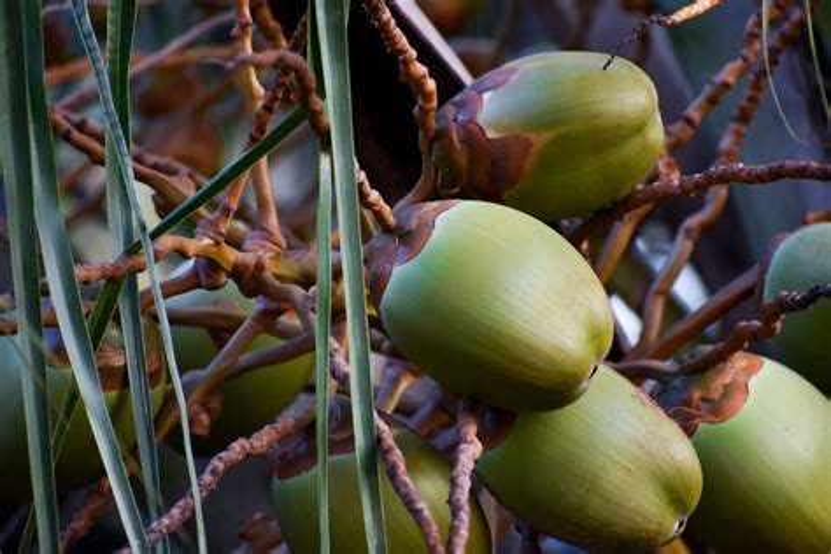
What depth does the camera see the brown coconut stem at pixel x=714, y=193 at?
103.0in
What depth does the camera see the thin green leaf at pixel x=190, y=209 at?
72.1in
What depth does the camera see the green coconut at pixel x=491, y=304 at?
77.5in
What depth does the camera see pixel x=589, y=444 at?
80.7in
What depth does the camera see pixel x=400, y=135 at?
97.2in
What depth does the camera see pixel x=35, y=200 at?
68.4in
